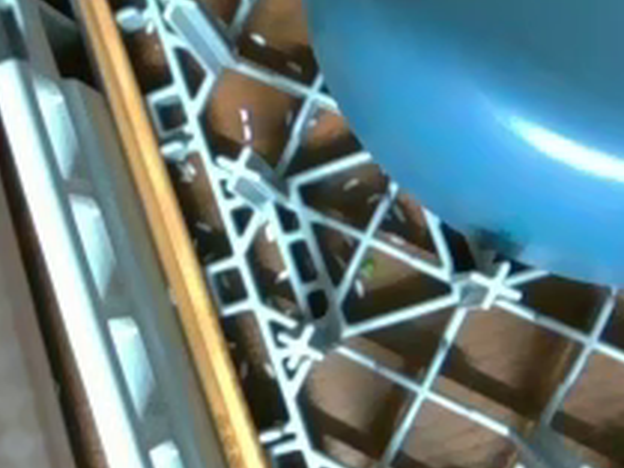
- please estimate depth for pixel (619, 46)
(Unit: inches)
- 9.9 inches from the camera.
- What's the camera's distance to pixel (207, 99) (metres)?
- Pixel (207, 99) sits about 0.355 metres away.
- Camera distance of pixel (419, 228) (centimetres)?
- About 34.8 centimetres from the camera.
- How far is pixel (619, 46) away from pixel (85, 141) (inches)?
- About 6.1 inches, straight-line.
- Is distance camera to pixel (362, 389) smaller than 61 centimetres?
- Yes
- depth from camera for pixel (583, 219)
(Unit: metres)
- I'd estimate 0.266 metres.
